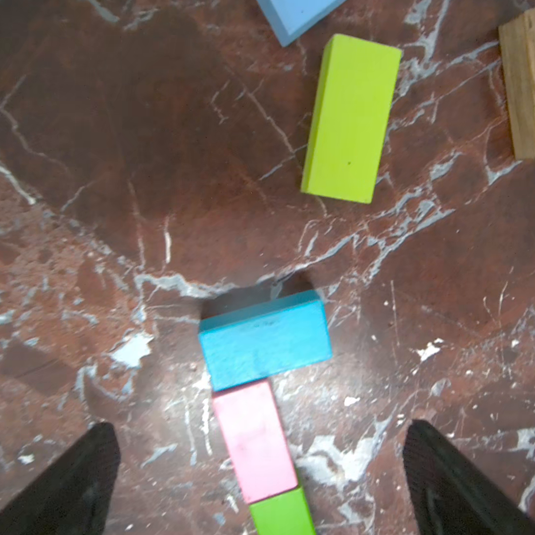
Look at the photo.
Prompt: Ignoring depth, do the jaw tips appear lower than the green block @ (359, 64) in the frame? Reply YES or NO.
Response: YES.

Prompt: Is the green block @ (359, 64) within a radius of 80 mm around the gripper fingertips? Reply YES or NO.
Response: NO

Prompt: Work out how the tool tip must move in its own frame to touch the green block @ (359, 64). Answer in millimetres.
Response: It's 41 mm right, 91 mm up and 92 mm forward.

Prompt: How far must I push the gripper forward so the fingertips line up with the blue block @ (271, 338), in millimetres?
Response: Close to 59 mm.

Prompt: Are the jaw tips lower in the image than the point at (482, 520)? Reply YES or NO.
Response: NO.

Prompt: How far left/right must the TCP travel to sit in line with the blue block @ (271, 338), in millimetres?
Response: Estimate: 5 mm right.

